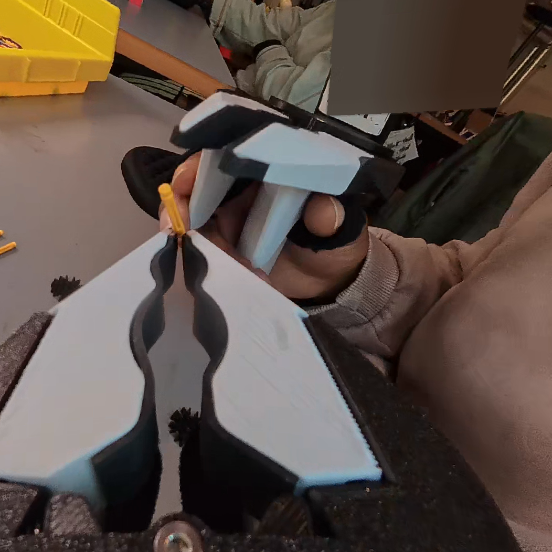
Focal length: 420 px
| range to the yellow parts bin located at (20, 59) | 34.1 cm |
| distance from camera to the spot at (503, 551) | 6.3 cm |
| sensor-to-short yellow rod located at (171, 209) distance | 14.4 cm |
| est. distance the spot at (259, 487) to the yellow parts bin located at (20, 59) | 42.5 cm |
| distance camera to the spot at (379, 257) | 31.3 cm |
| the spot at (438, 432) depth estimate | 7.9 cm |
